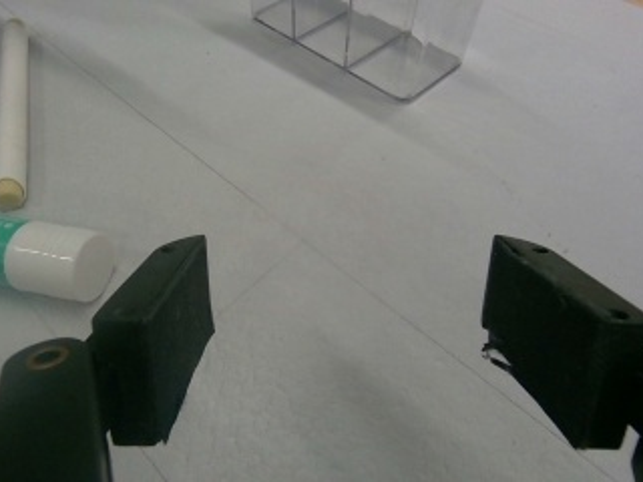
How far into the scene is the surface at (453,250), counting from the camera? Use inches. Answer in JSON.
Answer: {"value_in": 7.1}
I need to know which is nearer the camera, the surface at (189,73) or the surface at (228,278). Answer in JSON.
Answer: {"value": "surface at (228,278)"}
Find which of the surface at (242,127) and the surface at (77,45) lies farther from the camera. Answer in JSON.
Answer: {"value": "surface at (77,45)"}
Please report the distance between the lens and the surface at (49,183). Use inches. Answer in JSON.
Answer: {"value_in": 7.7}
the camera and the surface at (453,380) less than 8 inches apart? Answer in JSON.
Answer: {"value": true}
